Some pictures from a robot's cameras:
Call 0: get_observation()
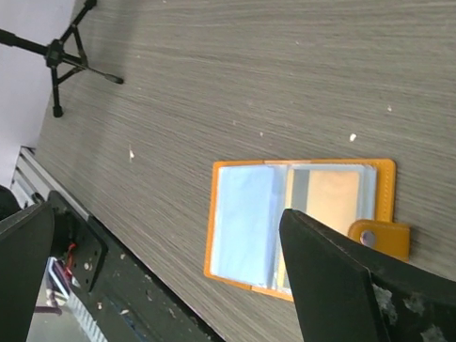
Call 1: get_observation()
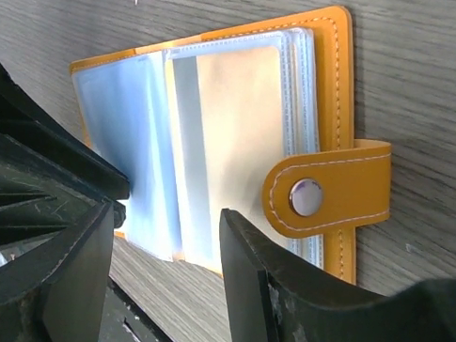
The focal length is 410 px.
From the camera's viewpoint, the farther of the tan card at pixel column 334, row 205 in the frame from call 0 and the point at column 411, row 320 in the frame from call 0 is the tan card at pixel column 334, row 205 in the frame from call 0.
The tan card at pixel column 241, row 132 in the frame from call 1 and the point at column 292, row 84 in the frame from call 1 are 2.7 cm apart.
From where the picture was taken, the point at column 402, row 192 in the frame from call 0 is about 26.6 cm away.
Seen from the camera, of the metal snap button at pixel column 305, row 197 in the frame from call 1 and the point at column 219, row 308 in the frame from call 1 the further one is the point at column 219, row 308 in the frame from call 1.
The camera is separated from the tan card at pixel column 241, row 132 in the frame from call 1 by 15.0 cm.
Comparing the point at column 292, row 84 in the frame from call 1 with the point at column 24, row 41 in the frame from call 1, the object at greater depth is the point at column 24, row 41 in the frame from call 1.
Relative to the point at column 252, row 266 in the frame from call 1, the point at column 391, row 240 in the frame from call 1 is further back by 4.4 cm.
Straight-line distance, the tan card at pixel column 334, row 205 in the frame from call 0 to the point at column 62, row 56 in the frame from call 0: 44.9 cm.
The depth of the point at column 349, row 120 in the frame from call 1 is 13.1 cm.
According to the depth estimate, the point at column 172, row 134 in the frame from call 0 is 43.3 cm from the camera.
